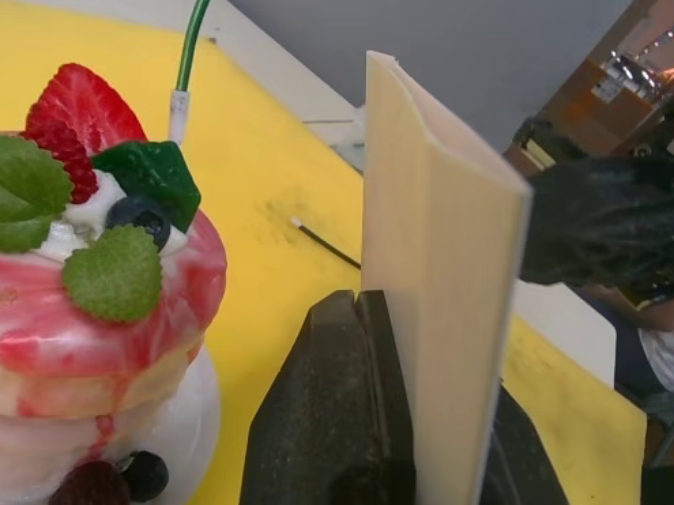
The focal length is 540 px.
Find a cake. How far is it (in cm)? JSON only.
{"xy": [34, 379], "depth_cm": 10.9}
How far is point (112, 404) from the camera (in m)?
0.126
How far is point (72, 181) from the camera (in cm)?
11.6
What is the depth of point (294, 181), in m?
0.374
